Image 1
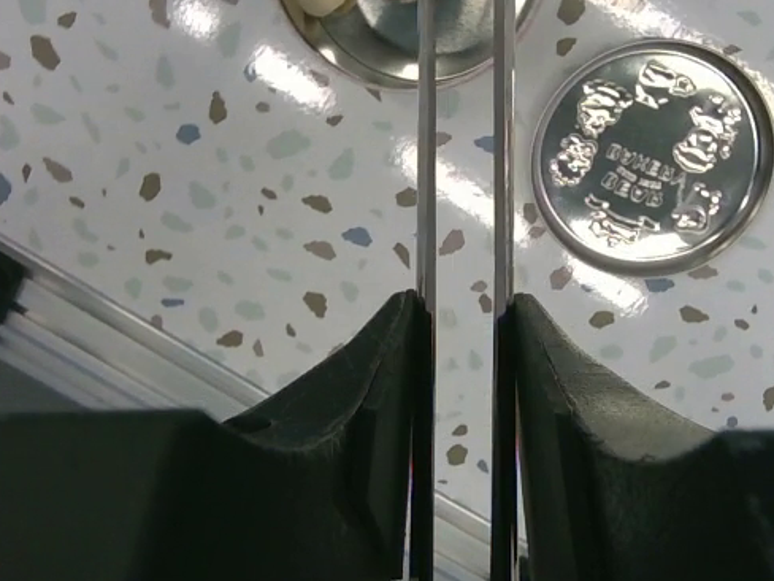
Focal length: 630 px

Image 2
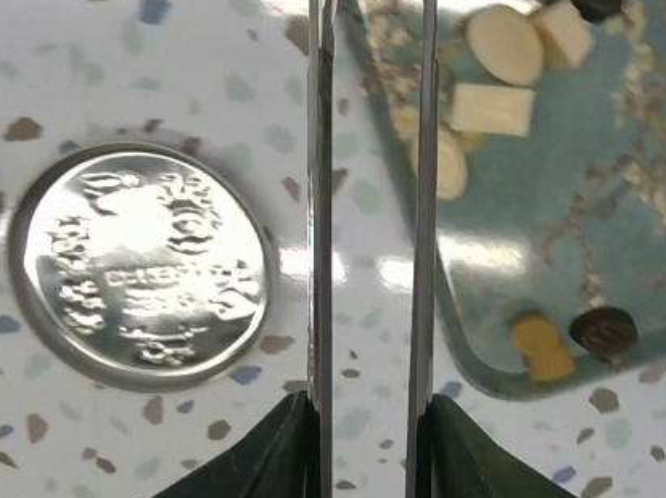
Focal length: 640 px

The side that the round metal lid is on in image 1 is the right.
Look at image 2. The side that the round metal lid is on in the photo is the left.
